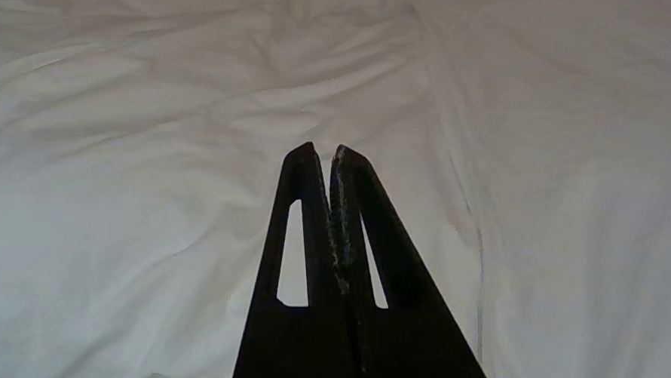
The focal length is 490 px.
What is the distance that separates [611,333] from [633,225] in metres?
0.080

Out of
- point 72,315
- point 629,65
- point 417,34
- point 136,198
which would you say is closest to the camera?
point 72,315

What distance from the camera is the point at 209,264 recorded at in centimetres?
35.0

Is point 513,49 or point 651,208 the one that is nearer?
point 651,208

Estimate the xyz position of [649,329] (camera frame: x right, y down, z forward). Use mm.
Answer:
(196, 88, 326)

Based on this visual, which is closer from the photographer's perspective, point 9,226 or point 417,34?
point 9,226

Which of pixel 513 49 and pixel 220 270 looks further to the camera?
pixel 513 49

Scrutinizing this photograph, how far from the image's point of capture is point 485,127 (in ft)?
1.370

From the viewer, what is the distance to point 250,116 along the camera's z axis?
43.1cm

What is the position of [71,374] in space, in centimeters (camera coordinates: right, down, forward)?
(-18.2, 12.8, 32.2)

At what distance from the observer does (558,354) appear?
1.064ft

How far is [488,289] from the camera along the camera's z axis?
13.81 inches

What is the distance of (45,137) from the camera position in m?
0.394

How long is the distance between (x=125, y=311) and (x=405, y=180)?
229 millimetres

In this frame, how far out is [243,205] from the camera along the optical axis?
0.374 meters

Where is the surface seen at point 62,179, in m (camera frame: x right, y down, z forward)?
(-0.216, -0.008, 0.368)

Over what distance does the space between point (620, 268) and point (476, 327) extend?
0.343 ft

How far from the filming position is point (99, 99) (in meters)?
0.440

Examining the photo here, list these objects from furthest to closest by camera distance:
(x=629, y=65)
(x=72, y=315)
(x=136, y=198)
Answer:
(x=629, y=65)
(x=136, y=198)
(x=72, y=315)

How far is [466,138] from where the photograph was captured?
0.414 m

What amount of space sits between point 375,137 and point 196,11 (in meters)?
0.357

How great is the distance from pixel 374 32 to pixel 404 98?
0.149m

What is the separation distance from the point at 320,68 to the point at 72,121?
0.246m
